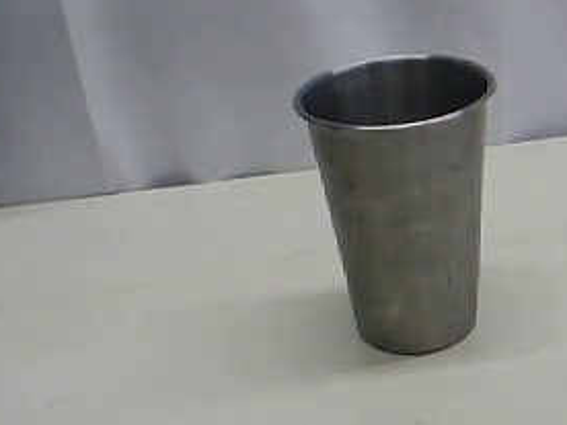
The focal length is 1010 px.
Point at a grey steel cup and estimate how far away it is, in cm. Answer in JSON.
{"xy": [387, 202], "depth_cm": 43.4}
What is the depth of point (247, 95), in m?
0.653
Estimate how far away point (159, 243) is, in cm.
61.1
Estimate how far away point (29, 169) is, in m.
0.664
